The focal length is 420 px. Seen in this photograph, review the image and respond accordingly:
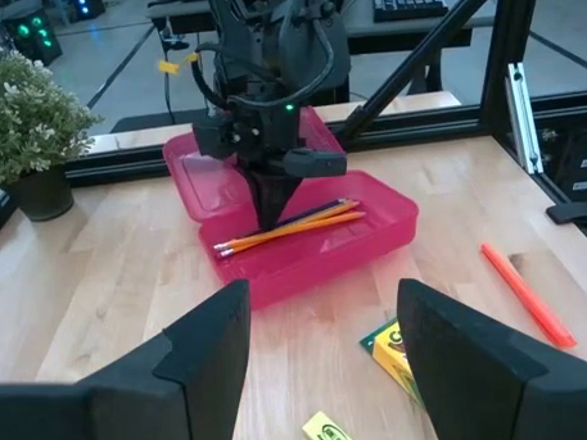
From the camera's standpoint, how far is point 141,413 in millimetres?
47

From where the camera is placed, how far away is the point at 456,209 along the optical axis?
1.631ft

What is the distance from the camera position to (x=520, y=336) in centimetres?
7.3

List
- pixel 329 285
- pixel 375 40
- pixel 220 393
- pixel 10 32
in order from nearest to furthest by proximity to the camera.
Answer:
1. pixel 220 393
2. pixel 329 285
3. pixel 375 40
4. pixel 10 32

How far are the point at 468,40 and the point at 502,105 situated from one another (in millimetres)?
381

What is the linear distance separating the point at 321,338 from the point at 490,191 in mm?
296

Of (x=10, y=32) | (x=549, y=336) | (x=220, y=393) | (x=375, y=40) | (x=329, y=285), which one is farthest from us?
(x=10, y=32)

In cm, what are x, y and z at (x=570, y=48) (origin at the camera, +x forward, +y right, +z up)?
(299.4, 198.9, 123.3)

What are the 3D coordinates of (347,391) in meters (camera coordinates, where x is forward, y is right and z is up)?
(0.333, 0.044, -0.139)

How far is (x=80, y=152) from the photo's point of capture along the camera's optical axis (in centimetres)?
53.1

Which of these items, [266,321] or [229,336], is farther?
[266,321]

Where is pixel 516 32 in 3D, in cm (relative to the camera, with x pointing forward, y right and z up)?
(53.6, 28.7, 24.1)

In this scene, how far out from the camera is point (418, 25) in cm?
88.7

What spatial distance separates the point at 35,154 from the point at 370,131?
45.0 centimetres

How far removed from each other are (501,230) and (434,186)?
4.23 inches

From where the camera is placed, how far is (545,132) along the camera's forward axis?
0.635 metres

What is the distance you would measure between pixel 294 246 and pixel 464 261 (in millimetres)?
181

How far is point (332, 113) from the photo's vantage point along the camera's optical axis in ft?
2.337

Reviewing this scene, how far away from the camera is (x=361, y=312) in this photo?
39.3 centimetres

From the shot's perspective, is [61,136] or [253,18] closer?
[253,18]

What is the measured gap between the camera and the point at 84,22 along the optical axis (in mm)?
5136

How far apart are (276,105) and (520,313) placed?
0.288m
